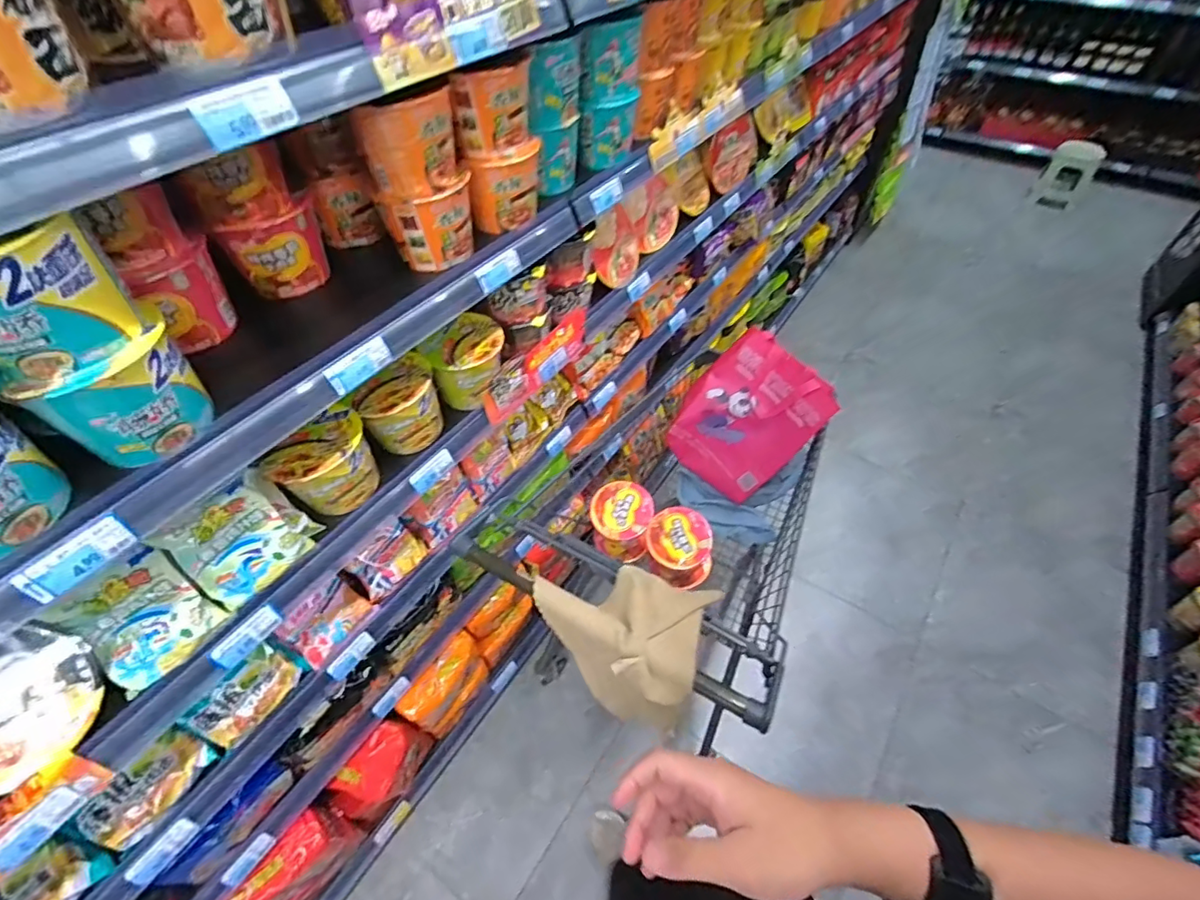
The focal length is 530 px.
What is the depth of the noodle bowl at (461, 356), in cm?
89.5
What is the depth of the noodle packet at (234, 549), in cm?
67.5
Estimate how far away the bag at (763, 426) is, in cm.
125.5
